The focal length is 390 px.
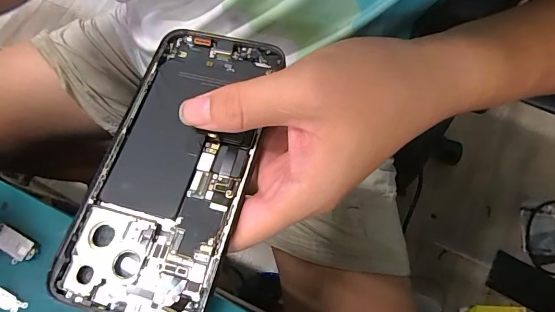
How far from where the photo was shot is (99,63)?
52.1cm

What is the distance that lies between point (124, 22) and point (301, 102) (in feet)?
1.44

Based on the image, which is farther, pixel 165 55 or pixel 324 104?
pixel 165 55

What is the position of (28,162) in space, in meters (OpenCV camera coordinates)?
(-0.395, 0.010, 0.614)

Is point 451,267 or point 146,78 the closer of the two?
point 146,78

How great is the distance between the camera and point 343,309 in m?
0.39

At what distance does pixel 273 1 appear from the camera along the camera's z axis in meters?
0.26

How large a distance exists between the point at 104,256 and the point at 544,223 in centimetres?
100.8

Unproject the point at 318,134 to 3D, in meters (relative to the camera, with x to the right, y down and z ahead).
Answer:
(0.019, -0.010, 0.175)

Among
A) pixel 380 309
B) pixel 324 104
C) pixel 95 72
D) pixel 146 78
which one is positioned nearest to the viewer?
pixel 324 104

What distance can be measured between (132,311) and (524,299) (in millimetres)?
908

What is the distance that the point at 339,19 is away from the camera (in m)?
0.25

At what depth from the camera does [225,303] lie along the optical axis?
0.19 meters

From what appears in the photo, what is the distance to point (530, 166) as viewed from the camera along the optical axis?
944mm

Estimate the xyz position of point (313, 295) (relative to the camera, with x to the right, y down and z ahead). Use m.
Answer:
(0.036, 0.143, 0.398)

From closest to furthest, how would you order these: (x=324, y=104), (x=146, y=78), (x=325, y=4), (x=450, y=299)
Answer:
1. (x=324, y=104)
2. (x=146, y=78)
3. (x=325, y=4)
4. (x=450, y=299)

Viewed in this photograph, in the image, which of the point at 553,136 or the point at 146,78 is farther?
the point at 553,136

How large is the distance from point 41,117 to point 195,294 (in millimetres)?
592

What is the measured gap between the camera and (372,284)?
1.332ft

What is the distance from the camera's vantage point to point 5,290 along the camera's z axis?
0.623ft

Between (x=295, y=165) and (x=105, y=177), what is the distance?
0.10m

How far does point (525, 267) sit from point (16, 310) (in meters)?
0.96

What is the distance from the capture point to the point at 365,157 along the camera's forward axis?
177 mm
